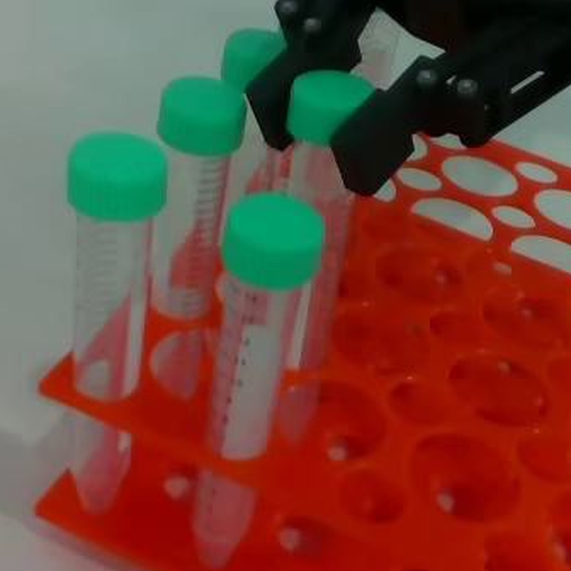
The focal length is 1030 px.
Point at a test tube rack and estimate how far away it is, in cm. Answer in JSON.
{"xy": [508, 476], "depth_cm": 26.1}
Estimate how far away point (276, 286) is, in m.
0.213
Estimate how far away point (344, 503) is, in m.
0.241
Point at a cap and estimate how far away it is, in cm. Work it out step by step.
Location: (116, 175)
Edge pixels: (68, 177), (165, 177)
Size in the image = 165 - 68 = 97 px
True size ~ 2.0 cm
Distance from the camera = focal length * true size / size in the image = 1030 * 2.0 / 97 = 21.2 cm
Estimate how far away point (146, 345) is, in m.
0.267
